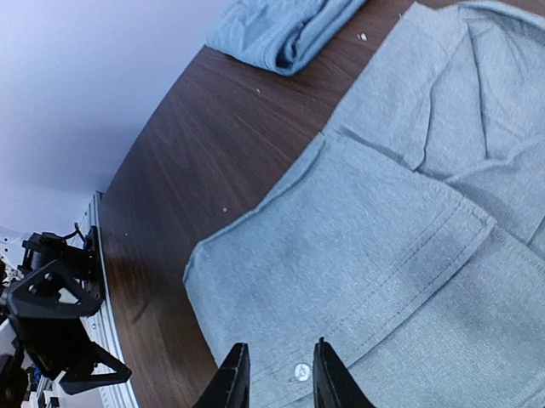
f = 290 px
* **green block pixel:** No green block visible.
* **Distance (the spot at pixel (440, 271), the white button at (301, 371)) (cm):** 10.4
